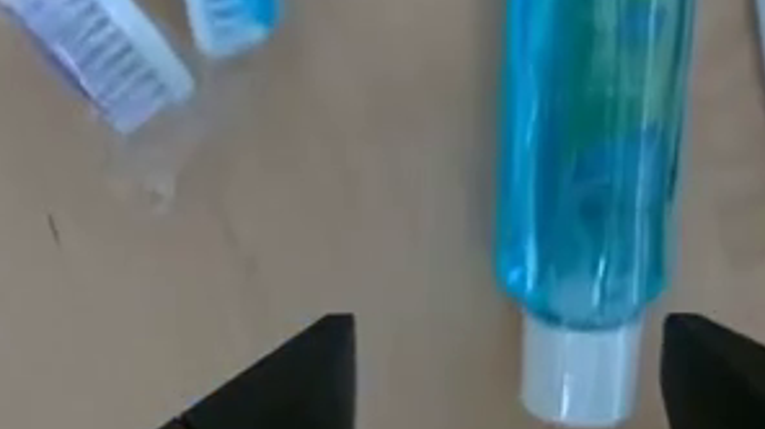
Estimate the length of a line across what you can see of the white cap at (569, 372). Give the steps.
Real span ≈ 2.2 cm
Opposite edges: (524, 370), (635, 376)
Apparent span = √((635 − 524)² + (376 − 370)²) = 111 px
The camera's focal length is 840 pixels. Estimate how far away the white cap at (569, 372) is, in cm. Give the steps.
Depth = focal length × real span ÷ apparent span = 840 × 2.2 ÷ 111 = 16.6 cm
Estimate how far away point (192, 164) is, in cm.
15.3
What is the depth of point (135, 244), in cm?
15.5
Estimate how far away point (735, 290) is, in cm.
18.5
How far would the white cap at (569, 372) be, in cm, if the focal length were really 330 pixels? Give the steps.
Depth = focal length × real span ÷ apparent span = 330 × 2.2 ÷ 111 = 6.5 cm
